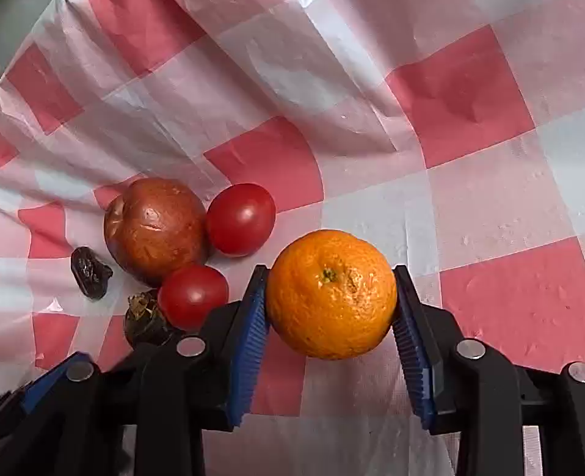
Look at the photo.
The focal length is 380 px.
Point to a crinkled plastic cloth, then give the depth in millimetres. [541, 73], 124 millimeters
